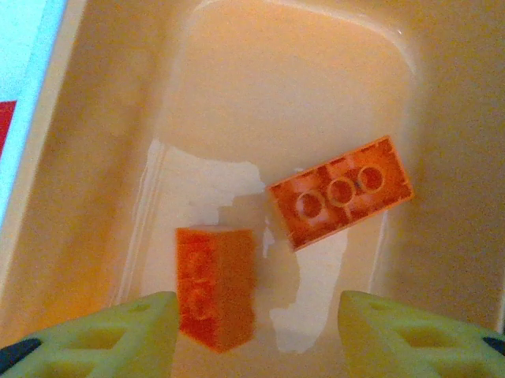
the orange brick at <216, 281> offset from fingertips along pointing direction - 2 centimeters.
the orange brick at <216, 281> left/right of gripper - Left.
